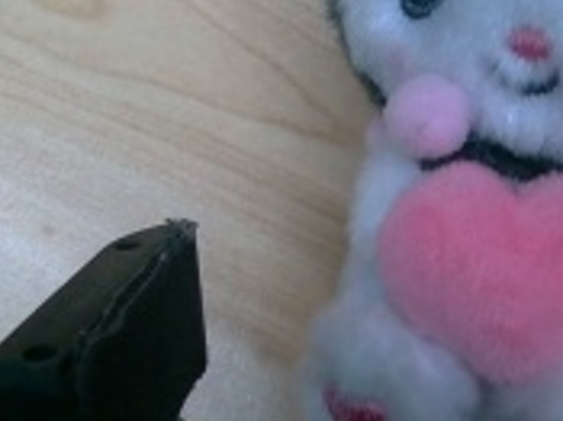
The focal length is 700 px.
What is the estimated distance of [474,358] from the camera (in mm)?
77

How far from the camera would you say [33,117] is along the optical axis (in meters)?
0.14

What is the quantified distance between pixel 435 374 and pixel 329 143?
59mm

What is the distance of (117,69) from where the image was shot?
13.4 cm

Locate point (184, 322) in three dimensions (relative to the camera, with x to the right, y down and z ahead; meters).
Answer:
(-0.012, 0.015, 0.096)

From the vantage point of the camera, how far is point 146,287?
8.4cm

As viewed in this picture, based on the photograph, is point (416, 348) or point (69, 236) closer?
point (416, 348)

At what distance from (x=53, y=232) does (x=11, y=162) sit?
0.59 inches

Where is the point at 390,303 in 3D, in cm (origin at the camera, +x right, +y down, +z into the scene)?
(1.3, 1.1, 8.2)

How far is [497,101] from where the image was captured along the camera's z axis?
8.3 cm

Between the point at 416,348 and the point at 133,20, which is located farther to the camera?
the point at 133,20

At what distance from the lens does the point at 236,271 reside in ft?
0.43

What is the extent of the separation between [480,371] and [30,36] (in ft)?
0.34

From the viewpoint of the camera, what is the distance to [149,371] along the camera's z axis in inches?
3.30

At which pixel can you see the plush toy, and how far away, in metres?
(532, 200), 0.078 metres

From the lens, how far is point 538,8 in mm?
78

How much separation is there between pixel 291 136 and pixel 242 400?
0.162 feet
